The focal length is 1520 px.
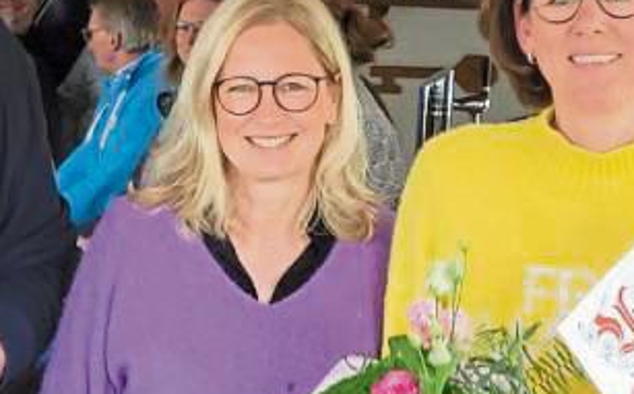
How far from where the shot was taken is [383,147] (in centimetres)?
295

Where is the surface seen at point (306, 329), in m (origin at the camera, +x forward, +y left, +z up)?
(1.79, 0.01, -0.15)

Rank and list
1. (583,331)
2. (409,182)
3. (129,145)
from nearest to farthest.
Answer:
(583,331)
(409,182)
(129,145)

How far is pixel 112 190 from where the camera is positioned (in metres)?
3.90

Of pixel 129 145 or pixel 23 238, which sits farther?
pixel 129 145

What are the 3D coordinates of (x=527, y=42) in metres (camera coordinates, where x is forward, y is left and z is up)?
(1.71, -0.23, 0.17)

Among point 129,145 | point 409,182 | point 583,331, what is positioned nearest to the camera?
point 583,331

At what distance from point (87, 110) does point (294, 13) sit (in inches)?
129

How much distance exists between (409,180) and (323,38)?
0.25 metres

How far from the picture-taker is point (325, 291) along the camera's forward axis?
1808 mm

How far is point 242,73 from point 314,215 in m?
0.20

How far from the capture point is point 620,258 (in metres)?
1.54

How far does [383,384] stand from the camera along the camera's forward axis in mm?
1377

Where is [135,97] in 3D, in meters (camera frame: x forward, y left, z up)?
(4.01, 0.48, 0.26)

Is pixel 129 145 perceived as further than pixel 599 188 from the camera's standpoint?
Yes

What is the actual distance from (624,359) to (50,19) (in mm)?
4639

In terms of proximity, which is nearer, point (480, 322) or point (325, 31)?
point (480, 322)

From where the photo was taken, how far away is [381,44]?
3369 mm

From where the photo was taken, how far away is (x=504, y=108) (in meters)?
6.47

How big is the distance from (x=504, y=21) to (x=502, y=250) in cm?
32

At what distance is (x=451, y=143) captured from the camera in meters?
1.71

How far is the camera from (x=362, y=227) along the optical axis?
1858mm

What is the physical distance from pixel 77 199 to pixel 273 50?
7.14 feet
